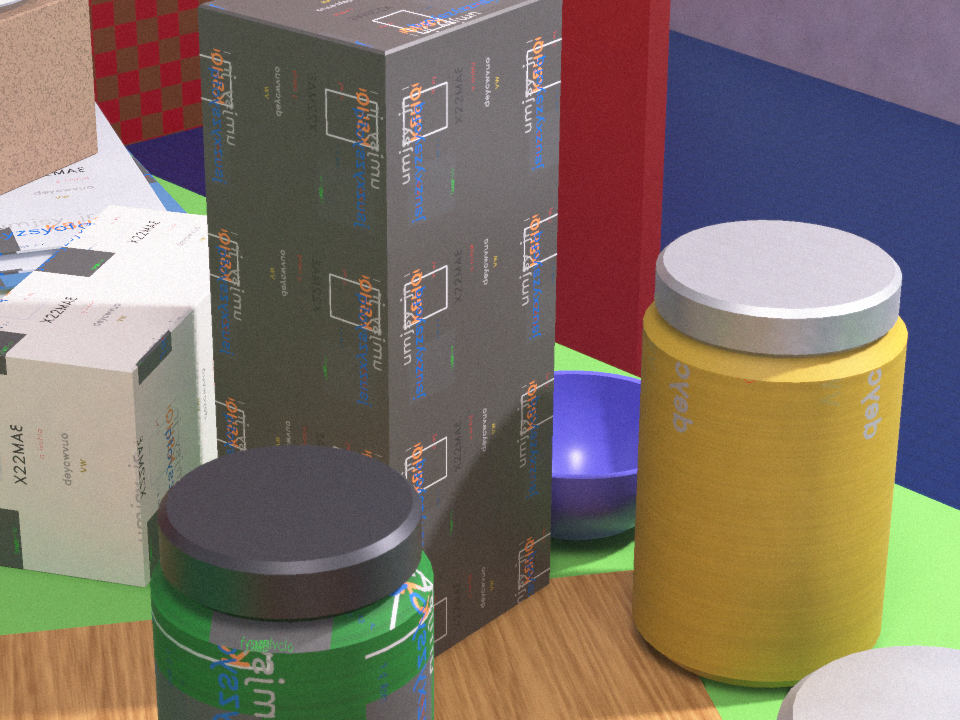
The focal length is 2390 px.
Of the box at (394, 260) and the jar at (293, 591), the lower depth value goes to the jar.
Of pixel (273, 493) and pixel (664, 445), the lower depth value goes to pixel (273, 493).
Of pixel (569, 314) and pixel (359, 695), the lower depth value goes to pixel (359, 695).
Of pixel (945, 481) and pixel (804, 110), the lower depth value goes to pixel (945, 481).
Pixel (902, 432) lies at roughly two thousand seven hundred thirty-two millimetres from the camera.
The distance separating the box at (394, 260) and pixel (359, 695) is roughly one hundred sixty-five millimetres.
